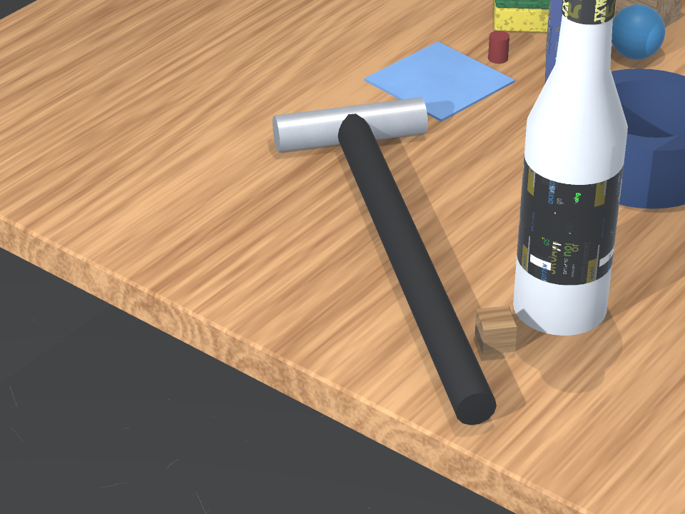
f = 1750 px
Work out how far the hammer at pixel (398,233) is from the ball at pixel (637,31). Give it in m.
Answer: 0.32 metres.
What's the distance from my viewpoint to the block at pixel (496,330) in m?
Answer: 1.08 metres.
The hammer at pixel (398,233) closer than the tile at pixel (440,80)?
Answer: Yes.
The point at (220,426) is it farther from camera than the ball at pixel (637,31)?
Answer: Yes.
